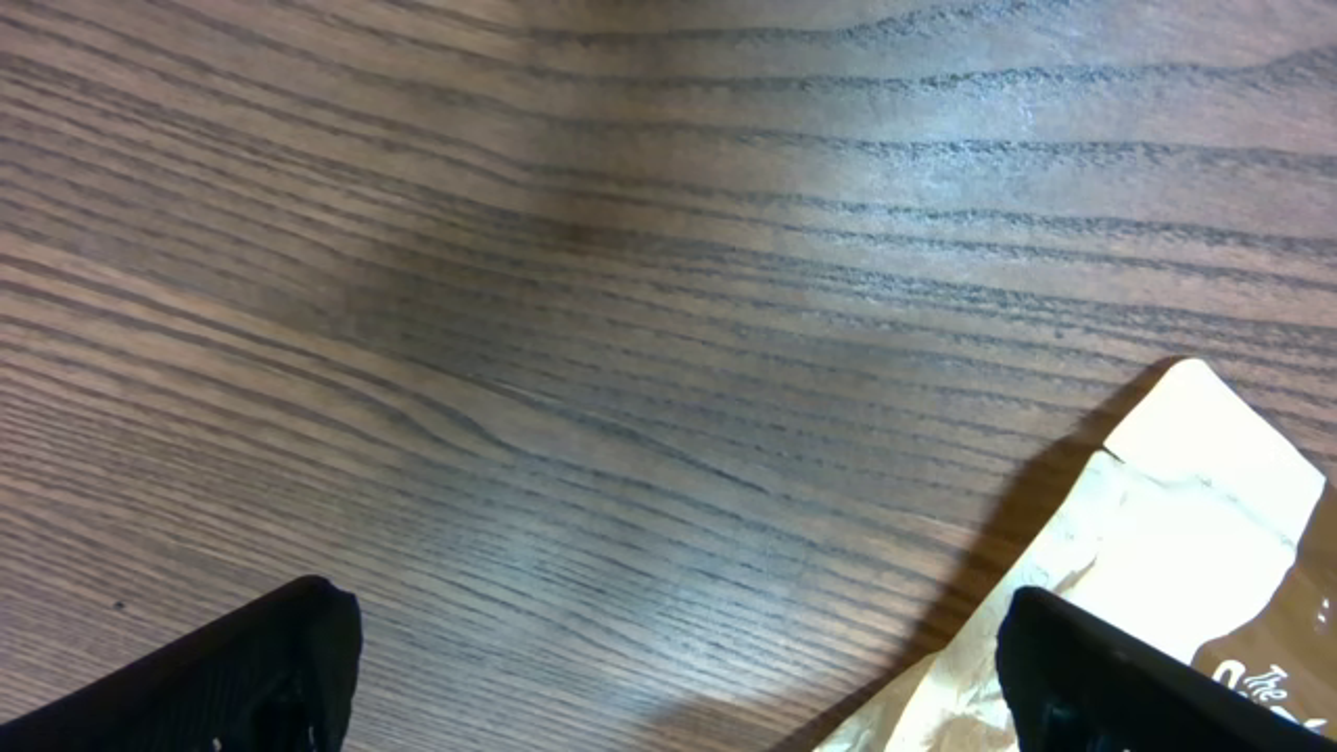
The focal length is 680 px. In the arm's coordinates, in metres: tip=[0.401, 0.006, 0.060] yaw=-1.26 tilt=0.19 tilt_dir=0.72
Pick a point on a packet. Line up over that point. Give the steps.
Packet: pixel (1173, 550)
Going straight down, the gripper lands at: (689, 444)
Error right in the image: about 0.113 m
Error up in the image: about -0.021 m
Image right, in the arm's axes = (cos(yaw), sin(yaw)) = (cos(-1.26), sin(-1.26)) = (0.306, -0.952)
Image up, in the arm's axes = (-sin(yaw), cos(yaw)) = (0.952, 0.306)
Move = error right * image right + error up * image up = 0.113 * (0.306, -0.952) + (-0.021) * (0.952, 0.306) = (0.015, -0.114) m
New position = tip + move = (0.401, 0.006) + (0.015, -0.114) = (0.416, -0.108) m
Length of the move = sqrt(0.015^2 + (-0.114)^2) = 0.115 m
Lined up before the move (within 0.02 m)? 0.115 >= 0.02, so no
